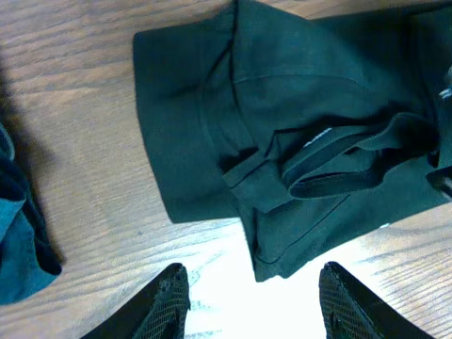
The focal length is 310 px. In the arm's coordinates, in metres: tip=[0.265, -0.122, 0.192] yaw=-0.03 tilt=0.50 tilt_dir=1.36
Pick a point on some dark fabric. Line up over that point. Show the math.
Dark fabric: at (288, 114)
Going straight down, the gripper lands at: (233, 212)
Error right in the picture ≈ 0.049 m
Error up in the picture ≈ 0.091 m
Picture right, in the arm's axes = (cos(yaw), sin(yaw)) = (cos(-0.03), sin(-0.03)) = (1.000, -0.030)
Picture up, in the arm's axes = (-sin(yaw), cos(yaw)) = (0.030, 1.000)
Move = error right × picture right + error up × picture up = 0.049 × (1.000, -0.030) + 0.091 × (0.030, 1.000) = (0.052, 0.090) m
Goal = tip + move = (0.265, -0.122) + (0.052, 0.090) = (0.317, -0.032) m
Length of the move = √(0.052² + 0.090²) = 0.104 m
Lined up before moving (within 0.02 m)? 0.104 ≥ 0.02, so no
